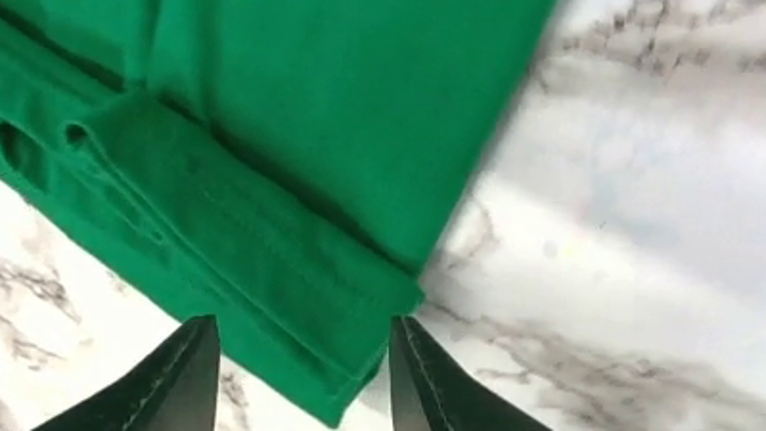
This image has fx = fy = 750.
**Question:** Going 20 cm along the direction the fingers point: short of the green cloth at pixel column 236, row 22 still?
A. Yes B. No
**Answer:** B. No

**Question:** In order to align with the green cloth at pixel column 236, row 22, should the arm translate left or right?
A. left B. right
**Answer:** A. left

